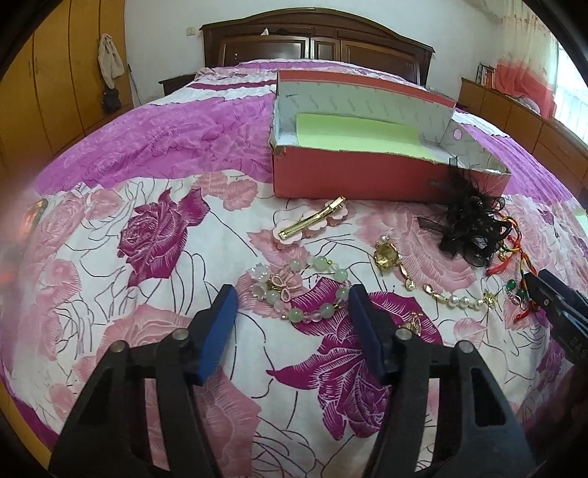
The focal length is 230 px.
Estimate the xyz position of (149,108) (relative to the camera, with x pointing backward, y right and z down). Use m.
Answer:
(-0.453, -0.384, -0.344)

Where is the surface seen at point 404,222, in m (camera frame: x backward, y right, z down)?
(-0.166, 0.092, -0.010)

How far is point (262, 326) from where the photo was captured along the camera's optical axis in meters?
0.11

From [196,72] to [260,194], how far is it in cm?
183.1

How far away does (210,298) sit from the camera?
0.382ft

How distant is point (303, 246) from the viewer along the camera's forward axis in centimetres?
14.8

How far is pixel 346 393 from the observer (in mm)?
85

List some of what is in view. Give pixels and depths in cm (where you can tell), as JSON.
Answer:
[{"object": "bed", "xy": [110, 221], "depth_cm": 15.6}, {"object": "bead bracelet", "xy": [300, 291]}, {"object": "red box", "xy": [353, 180], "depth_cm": 16.7}]

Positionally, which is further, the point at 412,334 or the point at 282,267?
the point at 282,267

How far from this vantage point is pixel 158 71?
4.748 feet

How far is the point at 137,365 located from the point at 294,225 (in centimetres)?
12.3

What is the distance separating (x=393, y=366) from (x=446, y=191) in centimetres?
17.2

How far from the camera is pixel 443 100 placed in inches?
9.11

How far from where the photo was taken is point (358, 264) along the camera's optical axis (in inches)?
5.50

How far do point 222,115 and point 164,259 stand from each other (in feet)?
0.88

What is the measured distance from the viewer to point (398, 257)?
0.14 m

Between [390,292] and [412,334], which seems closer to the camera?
[412,334]

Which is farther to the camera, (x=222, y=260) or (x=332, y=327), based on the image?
(x=222, y=260)
